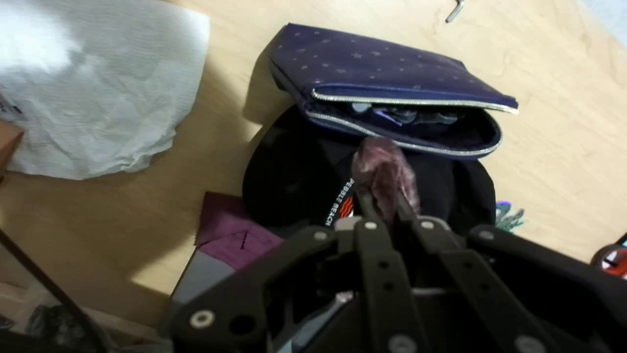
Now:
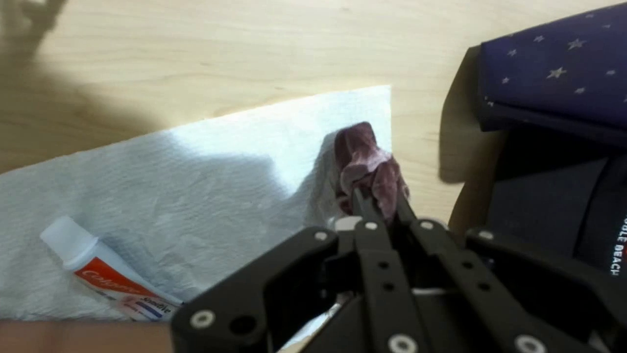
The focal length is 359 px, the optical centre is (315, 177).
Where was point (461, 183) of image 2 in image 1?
[260, 125]
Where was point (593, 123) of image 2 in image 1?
[285, 76]
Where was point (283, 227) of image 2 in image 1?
[110, 89]
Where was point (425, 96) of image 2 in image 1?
[245, 45]
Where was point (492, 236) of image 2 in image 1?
on the gripper
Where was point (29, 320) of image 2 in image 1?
out of view
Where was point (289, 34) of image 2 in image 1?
out of view
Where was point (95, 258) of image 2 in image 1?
out of view
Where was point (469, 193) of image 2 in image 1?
[264, 135]
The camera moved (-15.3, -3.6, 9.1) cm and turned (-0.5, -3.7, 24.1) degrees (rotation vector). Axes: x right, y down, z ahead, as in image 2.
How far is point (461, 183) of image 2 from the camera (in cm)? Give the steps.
In image 1: (260, 125)
Lens distortion: small
Without the rotation = (260, 125) rotated by (0.5, 3.7, -24.1) degrees = (266, 144)
Shift in x = 266 - 461 = -195 px
Pixels from centre = 266 - 315 = -49 px
Depth = (focal length * move right - pixels from centre * move ahead) / shift = (359 * (-15.3) - (-49) * 9.1) / (-195) = (-5492.7 - (-445.9)) / (-195) = -5046.8 / (-195) = 25.9 cm
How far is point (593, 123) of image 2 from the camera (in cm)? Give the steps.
In image 1: (285, 76)
Lens distortion: small
Without the rotation = (285, 76) rotated by (0.5, 3.7, -24.1) degrees = (268, 90)
Shift in x = 268 - 593 = -325 px
Pixels from centre = 268 - 315 = -47 px
Depth = (focal length * move right - pixels from centre * move ahead) / shift = (359 * (-15.3) - (-47) * 9.1) / (-325) = (-5492.7 - (-427.7)) / (-325) = -5065 / (-325) = 15.6 cm
